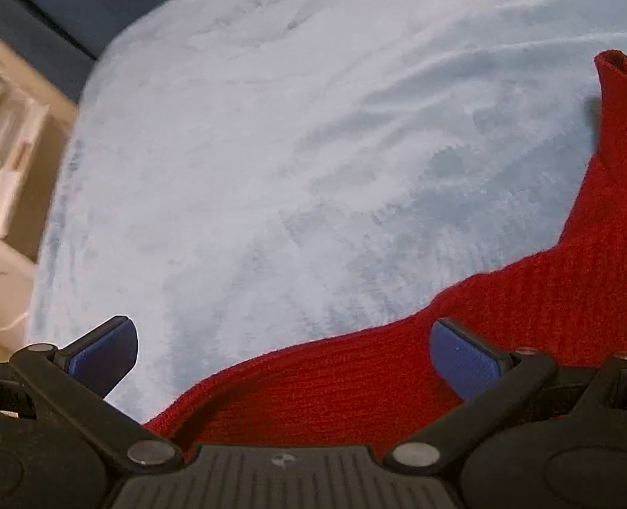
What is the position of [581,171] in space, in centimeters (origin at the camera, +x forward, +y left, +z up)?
(20.0, -13.9, 3.9)

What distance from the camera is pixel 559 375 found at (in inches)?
3.60

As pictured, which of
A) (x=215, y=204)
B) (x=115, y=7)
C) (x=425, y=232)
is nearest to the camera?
(x=425, y=232)

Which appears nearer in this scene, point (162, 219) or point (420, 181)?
point (420, 181)

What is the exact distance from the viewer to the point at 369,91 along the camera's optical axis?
32.5 cm

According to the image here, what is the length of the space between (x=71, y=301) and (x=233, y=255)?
0.184 metres

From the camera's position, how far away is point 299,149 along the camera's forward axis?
0.329m

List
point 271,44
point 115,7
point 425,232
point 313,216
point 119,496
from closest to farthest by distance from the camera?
point 119,496 < point 425,232 < point 313,216 < point 271,44 < point 115,7

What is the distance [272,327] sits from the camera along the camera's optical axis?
24.9 cm

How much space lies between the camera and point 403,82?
1.014 feet

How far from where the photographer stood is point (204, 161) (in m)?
0.390

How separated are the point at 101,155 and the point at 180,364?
38.5cm

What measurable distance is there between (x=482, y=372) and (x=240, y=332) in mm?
173

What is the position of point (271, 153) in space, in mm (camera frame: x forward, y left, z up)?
(342, 33, 78)

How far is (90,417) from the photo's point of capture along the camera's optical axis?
68mm

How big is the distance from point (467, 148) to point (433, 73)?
8.3 centimetres

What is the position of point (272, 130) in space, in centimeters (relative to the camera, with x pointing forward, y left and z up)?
(36.2, 3.4, 10.2)

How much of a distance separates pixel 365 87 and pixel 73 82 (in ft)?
2.859

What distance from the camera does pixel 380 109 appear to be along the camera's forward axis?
12.05 inches

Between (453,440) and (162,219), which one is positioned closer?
(453,440)

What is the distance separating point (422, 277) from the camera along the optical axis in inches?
8.68

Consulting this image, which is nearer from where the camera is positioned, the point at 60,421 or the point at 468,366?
the point at 60,421

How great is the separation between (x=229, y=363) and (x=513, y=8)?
0.327 metres
